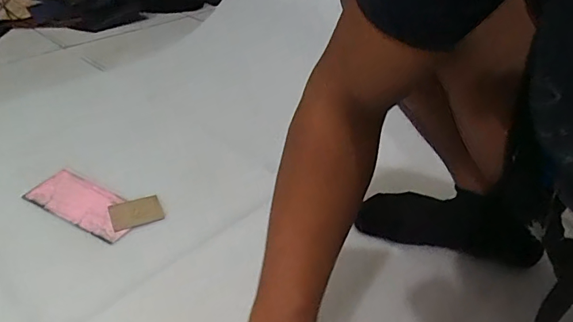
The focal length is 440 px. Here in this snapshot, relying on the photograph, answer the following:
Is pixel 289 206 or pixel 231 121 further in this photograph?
pixel 231 121

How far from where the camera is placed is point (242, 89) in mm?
1173

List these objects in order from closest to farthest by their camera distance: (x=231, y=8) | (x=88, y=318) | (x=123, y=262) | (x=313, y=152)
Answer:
(x=313, y=152), (x=88, y=318), (x=123, y=262), (x=231, y=8)

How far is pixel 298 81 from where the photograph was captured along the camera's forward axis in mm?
1243

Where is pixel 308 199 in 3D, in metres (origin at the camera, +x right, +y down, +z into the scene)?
(0.019, 0.033, 0.384)

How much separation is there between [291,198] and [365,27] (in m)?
0.154

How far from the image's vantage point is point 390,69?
356 mm

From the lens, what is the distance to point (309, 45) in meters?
1.205

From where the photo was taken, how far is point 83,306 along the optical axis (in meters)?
0.516

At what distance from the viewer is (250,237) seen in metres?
0.615

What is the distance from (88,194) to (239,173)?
0.233 metres

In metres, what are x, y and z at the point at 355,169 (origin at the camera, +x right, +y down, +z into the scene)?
(0.061, 0.008, 0.393)

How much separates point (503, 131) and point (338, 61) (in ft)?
0.670

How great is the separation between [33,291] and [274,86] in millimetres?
830

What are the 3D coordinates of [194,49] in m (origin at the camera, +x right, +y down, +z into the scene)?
(-0.230, -0.279, 1.108)

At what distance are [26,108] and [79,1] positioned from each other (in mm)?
589

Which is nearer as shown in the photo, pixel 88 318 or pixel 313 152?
pixel 313 152

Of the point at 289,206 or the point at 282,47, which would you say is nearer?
the point at 289,206

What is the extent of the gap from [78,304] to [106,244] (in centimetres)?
9.2

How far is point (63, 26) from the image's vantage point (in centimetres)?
121.7

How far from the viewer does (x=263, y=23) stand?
1.122 m

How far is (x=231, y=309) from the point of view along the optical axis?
529mm

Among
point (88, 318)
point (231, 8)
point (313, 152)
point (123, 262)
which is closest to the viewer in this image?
point (313, 152)
